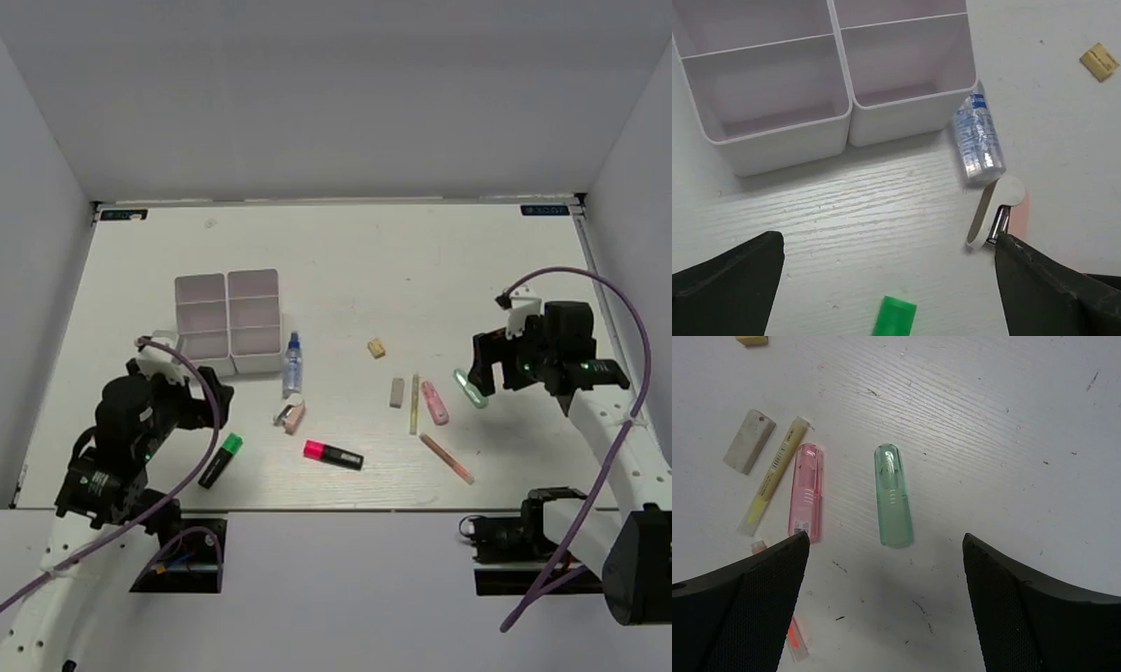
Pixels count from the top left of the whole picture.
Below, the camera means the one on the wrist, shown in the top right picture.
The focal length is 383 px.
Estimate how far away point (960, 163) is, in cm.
33.7
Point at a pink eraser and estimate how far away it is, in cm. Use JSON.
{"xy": [1018, 220], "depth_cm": 30.7}
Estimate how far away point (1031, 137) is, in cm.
35.7
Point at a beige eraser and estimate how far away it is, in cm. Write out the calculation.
Location: (1100, 61)
Edge pixels: (1088, 49), (1110, 74)
Span in pixels = √((1110 − 1088)² + (74 − 49)²) = 33 px
Physical span ≈ 3.5 cm
Depth = focal length × physical span ÷ span in pixels = 383 × 3.5 ÷ 33 = 40.6 cm
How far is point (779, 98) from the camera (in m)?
0.29
